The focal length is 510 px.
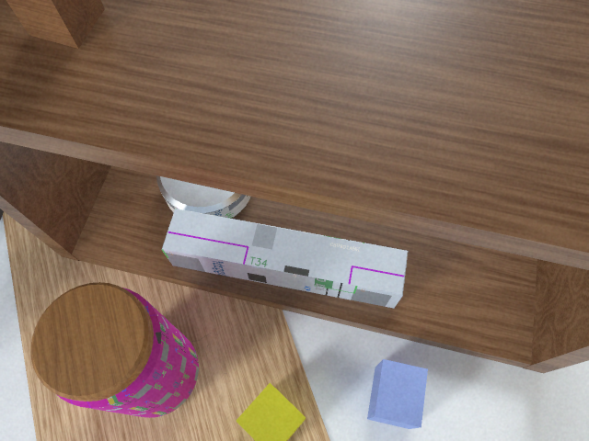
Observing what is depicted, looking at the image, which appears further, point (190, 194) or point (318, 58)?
point (190, 194)

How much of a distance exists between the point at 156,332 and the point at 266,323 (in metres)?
0.150

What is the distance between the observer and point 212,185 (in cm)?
24.8

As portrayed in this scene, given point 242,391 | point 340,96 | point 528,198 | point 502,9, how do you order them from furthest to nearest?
point 242,391 > point 502,9 > point 340,96 > point 528,198

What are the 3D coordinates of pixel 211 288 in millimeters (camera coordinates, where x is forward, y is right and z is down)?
(446, -73, 60)

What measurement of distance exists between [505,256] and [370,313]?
0.438ft

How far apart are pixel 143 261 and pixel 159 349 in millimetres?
159

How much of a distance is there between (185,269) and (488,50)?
302 mm

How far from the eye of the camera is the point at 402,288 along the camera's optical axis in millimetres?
397

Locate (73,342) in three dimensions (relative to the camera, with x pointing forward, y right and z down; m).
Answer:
(0.291, -0.127, 0.070)

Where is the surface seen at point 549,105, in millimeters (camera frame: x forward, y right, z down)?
(248, 125, -56)

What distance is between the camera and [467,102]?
0.817 ft

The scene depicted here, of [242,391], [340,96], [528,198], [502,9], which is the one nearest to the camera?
[528,198]

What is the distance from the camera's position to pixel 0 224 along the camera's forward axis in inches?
19.25

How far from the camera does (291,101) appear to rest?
25.0 centimetres

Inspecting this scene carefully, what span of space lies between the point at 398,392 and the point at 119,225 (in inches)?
11.15

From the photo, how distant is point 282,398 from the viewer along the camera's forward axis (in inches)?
15.20

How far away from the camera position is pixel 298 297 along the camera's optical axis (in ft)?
1.437

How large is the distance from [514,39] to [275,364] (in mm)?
304

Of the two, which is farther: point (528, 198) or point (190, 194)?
point (190, 194)

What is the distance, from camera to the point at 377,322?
1.407ft

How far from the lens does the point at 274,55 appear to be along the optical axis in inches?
10.32
